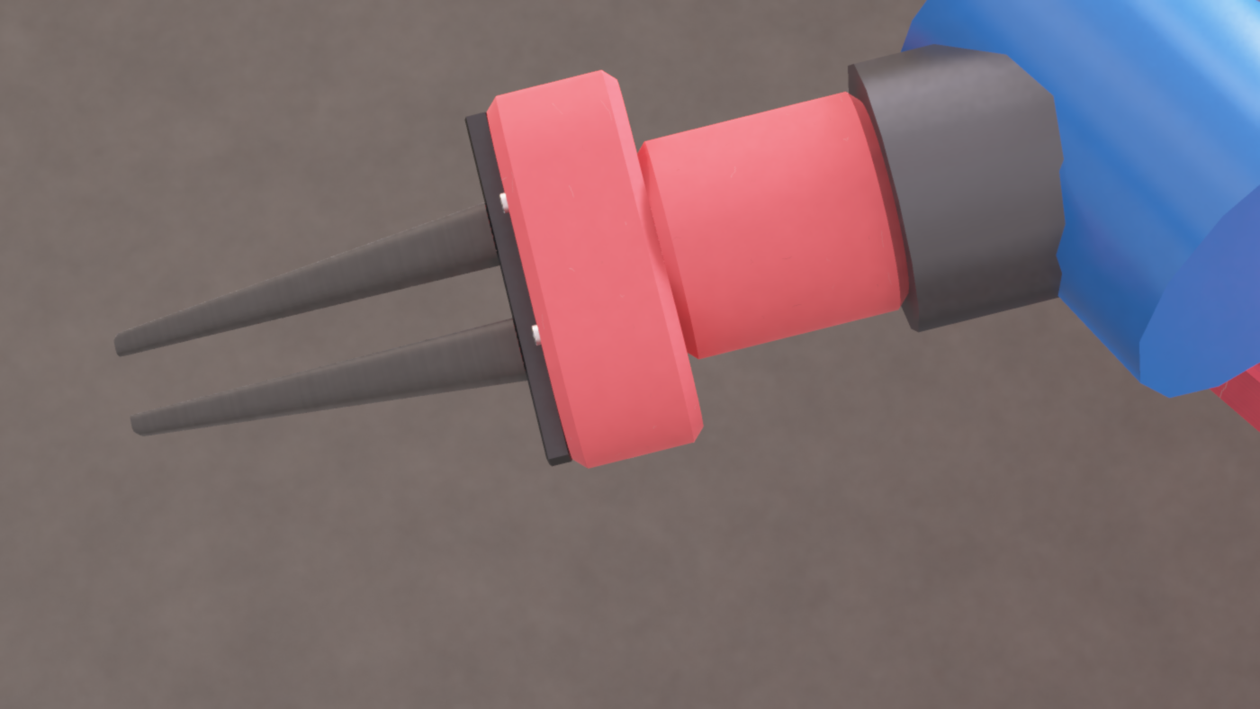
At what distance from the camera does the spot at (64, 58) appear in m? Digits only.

2.24

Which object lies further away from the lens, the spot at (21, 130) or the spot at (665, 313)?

spot at (21, 130)

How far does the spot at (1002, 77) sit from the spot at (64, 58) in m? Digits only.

1.66

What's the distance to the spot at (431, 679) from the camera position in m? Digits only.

1.91

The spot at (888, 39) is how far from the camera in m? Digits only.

2.26

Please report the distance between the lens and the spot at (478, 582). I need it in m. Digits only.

1.96

